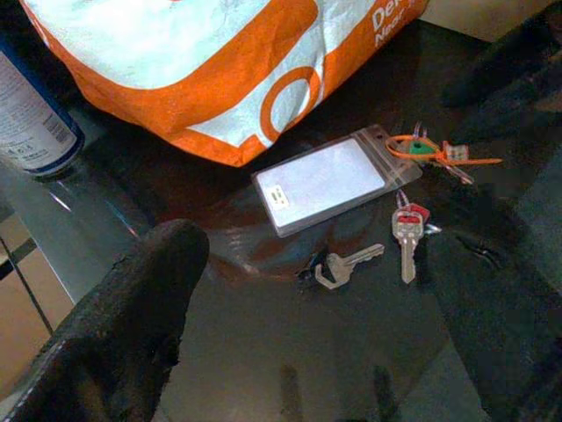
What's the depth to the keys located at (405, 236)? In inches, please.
approximately 8.6 inches
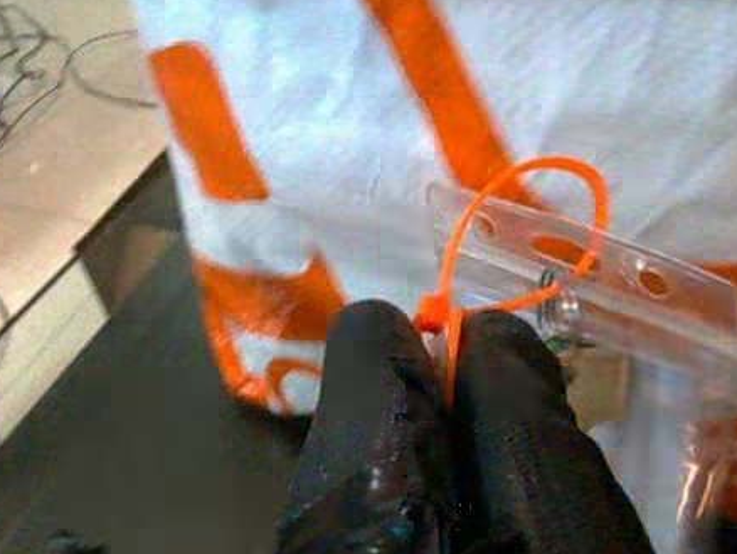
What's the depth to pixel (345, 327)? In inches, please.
approximately 3.3 inches
